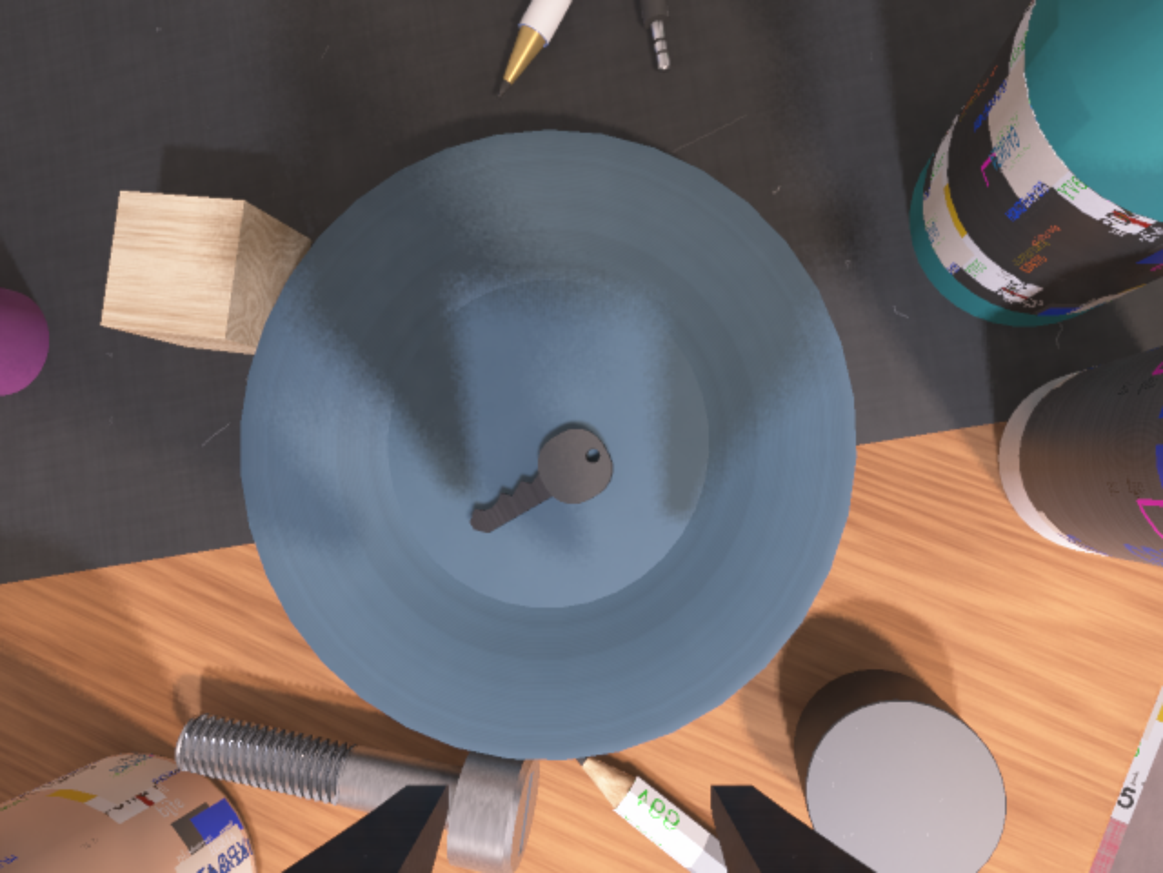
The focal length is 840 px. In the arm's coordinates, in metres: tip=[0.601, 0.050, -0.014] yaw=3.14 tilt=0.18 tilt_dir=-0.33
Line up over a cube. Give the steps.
Cube: pixel (197, 270)
Going straight down, the gripper lands at: (624, 697)
Error right in the image ≈ -0.107 m
Error up in the image ≈ 0.108 m
Image right, in the arm's axes = (cos(yaw), sin(yaw)) = (cos(3.14), sin(3.14)) = (-1.000, 0.002)
Image up, in the arm's axes = (-sin(yaw), cos(yaw)) = (-0.002, -1.000)
Move = error right × image right + error up × image up = -0.107 × (-1.000, 0.002) + 0.108 × (-0.002, -1.000) = (0.107, -0.108) m
Target = tip + move = (0.601, 0.050) + (0.107, -0.108) = (0.708, -0.058) m
Distance to move = √(0.107² + (-0.108)²) = 0.152 m
Lined up before moving (within 0.02 m)? 0.152 ≥ 0.02, so no
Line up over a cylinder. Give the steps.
Cylinder: pixel (898, 775)
Going straight down, the gripper lands at: (624, 697)
Error right in the image ≈ 0.062 m
Error up in the image ≈ -0.011 m
Image right, in the arm's axes = (cos(yaw), sin(yaw)) = (cos(3.14), sin(3.14)) = (-1.000, 0.002)
Image up, in the arm's axes = (-sin(yaw), cos(yaw)) = (-0.002, -1.000)
Move = error right × image right + error up × image up = 0.062 × (-1.000, 0.002) + (-0.011) × (-0.002, -1.000) = (-0.062, 0.011) m
Target = tip + move = (0.601, 0.050) + (-0.062, 0.011) = (0.539, 0.061) m
Distance to move = √((-0.062)² + 0.011²) = 0.063 m
Lined up before moving (within 0.02 m)? 0.063 ≥ 0.02, so no
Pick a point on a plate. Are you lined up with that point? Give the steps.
Plate: pixel (464, 402)
Going straight down, the gripper lands at: (624, 697)
Error right in the image ≈ -0.046 m
Error up in the image ≈ 0.076 m
Image right, in the arm's axes = (cos(yaw), sin(yaw)) = (cos(3.14), sin(3.14)) = (-1.000, 0.002)
Image up, in the arm's axes = (-sin(yaw), cos(yaw)) = (-0.002, -1.000)
Move = error right × image right + error up × image up = -0.046 × (-1.000, 0.002) + 0.076 × (-0.002, -1.000) = (0.046, -0.076) m
Target = tip + move = (0.601, 0.050) + (0.046, -0.076) = (0.647, -0.026) m
Distance to move = √(0.046² + (-0.076)²) = 0.089 m
Lined up (within 0.02 m)? 0.089 ≥ 0.02, so no
